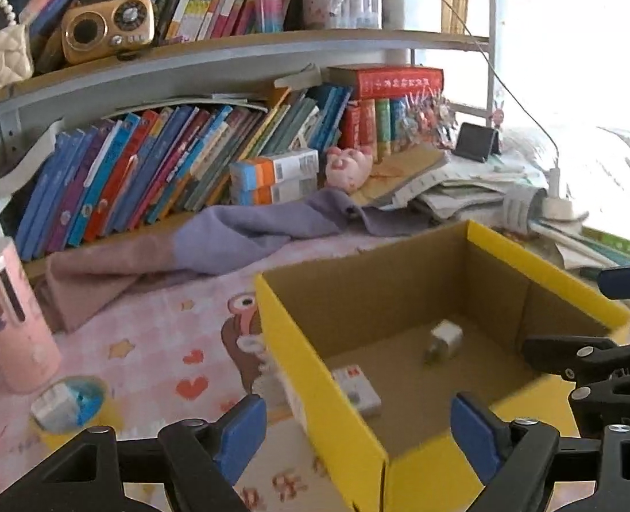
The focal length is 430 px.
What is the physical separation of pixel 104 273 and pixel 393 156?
0.546 metres

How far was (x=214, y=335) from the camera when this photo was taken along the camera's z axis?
49.1 cm

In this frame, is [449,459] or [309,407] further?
[309,407]

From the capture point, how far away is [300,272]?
383 millimetres

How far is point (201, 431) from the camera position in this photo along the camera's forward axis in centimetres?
9.8

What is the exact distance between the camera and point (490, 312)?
43.7 centimetres

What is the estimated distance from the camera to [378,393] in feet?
1.272

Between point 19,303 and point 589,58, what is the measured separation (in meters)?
1.825

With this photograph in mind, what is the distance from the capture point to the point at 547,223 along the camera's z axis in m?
0.580

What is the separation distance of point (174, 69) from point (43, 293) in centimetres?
50.5

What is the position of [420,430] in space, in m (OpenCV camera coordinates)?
(0.090, 0.152, 0.344)

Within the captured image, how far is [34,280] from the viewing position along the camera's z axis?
0.569 metres

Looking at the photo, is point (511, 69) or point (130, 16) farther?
point (511, 69)

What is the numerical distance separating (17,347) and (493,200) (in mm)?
689

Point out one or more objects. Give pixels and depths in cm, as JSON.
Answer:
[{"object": "white charger cube", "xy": [445, 339], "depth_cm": 40.8}, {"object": "pink cylinder", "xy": [5, 312], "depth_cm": 37.0}, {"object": "yellow-rimmed cardboard box", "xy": [335, 395], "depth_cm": 24.0}, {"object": "purple cloth", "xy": [220, 241], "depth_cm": 61.9}]

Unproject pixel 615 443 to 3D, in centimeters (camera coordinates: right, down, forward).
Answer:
(6.4, 3.9, 6.9)

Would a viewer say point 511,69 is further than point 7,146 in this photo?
Yes

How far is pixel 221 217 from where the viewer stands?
64.6 cm
